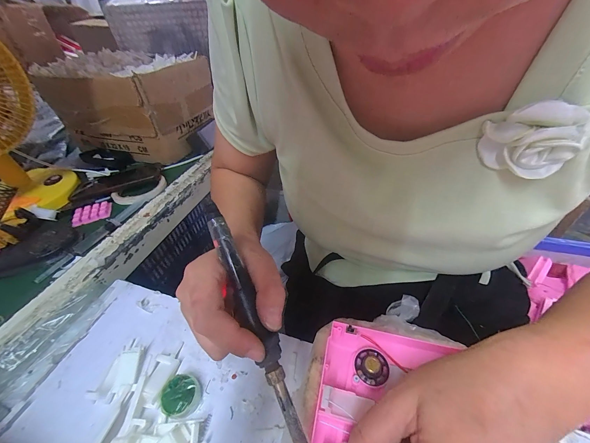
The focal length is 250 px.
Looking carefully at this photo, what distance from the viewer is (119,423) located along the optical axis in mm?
223

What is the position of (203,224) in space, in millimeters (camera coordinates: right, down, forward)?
(-397, 11, 1088)

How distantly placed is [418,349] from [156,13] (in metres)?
1.17

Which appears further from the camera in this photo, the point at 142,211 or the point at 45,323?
the point at 142,211

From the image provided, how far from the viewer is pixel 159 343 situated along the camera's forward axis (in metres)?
0.28

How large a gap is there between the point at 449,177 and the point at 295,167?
13.8 centimetres

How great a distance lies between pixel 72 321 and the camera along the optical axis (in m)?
0.30

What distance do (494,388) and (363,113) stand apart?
19.1cm

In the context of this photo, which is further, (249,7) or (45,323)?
(45,323)

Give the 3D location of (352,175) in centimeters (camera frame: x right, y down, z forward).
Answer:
(5.0, -4.1, 22.2)

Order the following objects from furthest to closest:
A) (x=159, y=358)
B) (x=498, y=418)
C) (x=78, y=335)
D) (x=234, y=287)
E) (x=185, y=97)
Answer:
(x=185, y=97) > (x=78, y=335) > (x=159, y=358) > (x=234, y=287) > (x=498, y=418)

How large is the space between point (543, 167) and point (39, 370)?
47.8 cm

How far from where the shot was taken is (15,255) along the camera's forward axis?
368mm

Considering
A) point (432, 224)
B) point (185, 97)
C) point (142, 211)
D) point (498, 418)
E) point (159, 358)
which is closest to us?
point (498, 418)

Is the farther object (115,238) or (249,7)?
(115,238)

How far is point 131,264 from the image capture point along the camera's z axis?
393 mm

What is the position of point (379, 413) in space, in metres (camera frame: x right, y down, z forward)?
(0.052, 0.118, 0.155)

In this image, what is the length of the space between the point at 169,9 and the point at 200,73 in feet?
1.55

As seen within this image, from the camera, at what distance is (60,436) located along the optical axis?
0.731 ft

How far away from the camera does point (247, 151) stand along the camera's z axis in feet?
1.07

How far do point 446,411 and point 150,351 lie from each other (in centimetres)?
27.7

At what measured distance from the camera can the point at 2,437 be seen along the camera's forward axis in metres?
0.22

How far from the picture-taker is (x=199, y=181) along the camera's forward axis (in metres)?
0.52
